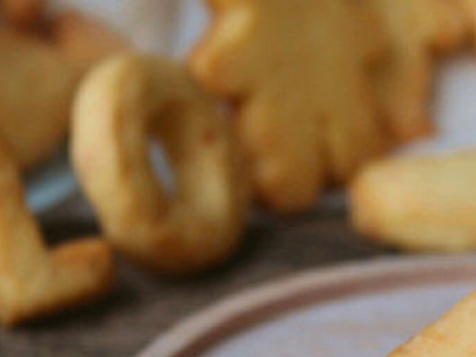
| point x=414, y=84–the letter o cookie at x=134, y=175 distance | 10 centimetres |
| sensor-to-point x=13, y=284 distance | 37 centimetres |
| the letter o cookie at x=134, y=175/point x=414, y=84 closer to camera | the letter o cookie at x=134, y=175 |
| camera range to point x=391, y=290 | 37 centimetres |
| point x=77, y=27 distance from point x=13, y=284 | 6 centimetres |
